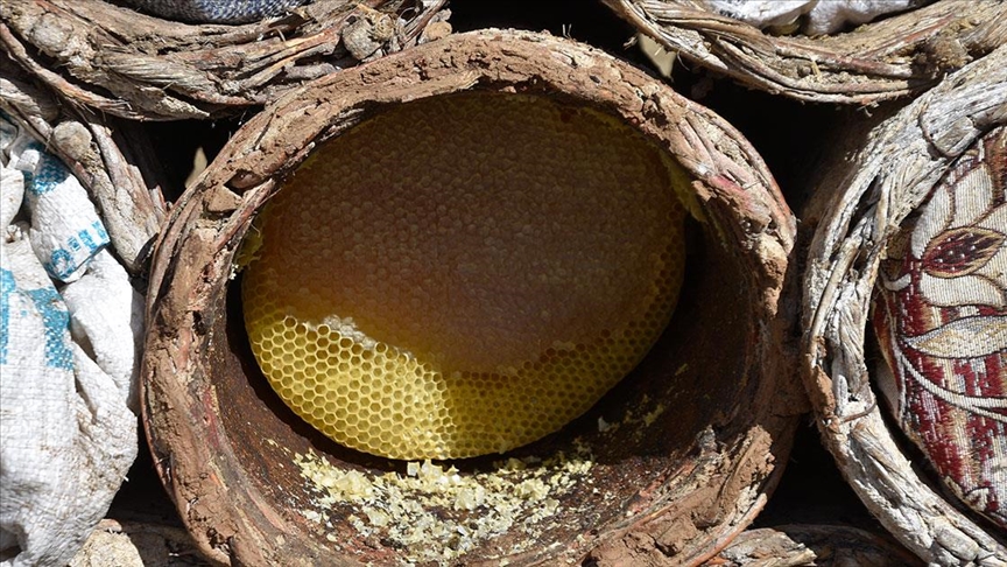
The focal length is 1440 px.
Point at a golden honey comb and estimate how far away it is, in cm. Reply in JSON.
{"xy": [463, 274], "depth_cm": 59.5}
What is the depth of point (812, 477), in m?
0.612
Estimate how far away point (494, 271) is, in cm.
59.6
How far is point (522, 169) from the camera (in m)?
0.582
